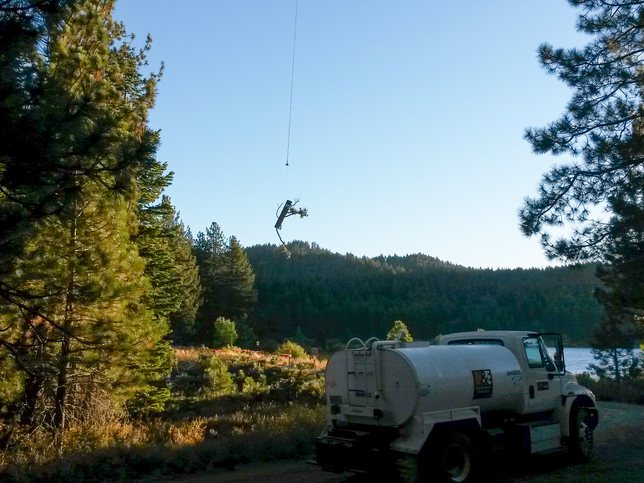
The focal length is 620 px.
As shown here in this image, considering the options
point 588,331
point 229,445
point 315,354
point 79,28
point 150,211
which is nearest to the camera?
point 150,211

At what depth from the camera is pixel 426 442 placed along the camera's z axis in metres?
9.19

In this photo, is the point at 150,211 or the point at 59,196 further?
the point at 150,211

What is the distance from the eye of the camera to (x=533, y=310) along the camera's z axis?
3904 centimetres

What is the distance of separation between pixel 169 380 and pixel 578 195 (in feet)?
101

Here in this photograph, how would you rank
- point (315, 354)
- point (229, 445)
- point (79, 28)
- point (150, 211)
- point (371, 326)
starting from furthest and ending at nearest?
point (371, 326) > point (315, 354) > point (79, 28) > point (229, 445) > point (150, 211)

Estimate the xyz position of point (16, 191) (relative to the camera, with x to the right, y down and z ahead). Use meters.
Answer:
(-3.47, -0.56, 7.00)

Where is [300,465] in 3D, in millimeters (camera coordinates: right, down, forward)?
(-421, 4283, 11801)

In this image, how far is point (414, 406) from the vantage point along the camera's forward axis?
913 centimetres

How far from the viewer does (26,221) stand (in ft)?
22.9

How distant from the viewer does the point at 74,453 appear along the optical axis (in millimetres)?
11830

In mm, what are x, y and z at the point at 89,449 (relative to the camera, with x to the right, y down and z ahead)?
(-4653, 4174, 12339)

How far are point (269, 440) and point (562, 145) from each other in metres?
9.88

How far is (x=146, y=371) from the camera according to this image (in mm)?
25772

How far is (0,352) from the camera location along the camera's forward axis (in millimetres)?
13625

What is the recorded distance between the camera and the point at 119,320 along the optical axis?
58.1 feet

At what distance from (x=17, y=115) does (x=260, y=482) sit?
671 centimetres

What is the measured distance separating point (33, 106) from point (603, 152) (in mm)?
12465

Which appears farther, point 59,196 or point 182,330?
point 182,330

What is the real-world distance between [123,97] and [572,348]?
4201 cm

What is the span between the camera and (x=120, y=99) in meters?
19.7

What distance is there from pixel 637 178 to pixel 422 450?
8838mm

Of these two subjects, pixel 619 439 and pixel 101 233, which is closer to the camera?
pixel 619 439
